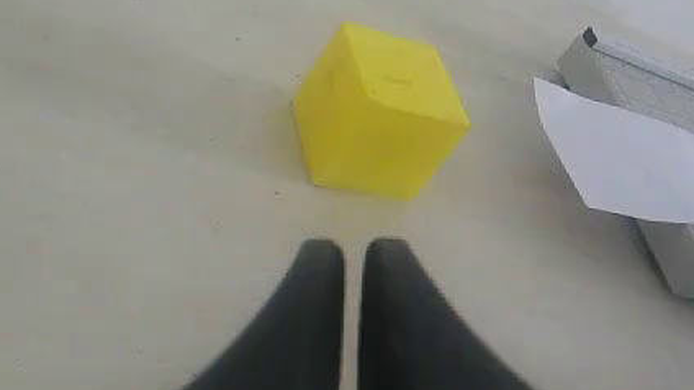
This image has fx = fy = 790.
> Operator question: is the yellow cube near (378,115) to the gripper's left in this view? Return a boolean.
False
> distance from fingertips to the paper near (634,164)?
~0.419 m
> Still short of the yellow cube near (378,115) after the jaws advance 0.5 m straight ahead? Return a boolean.
False
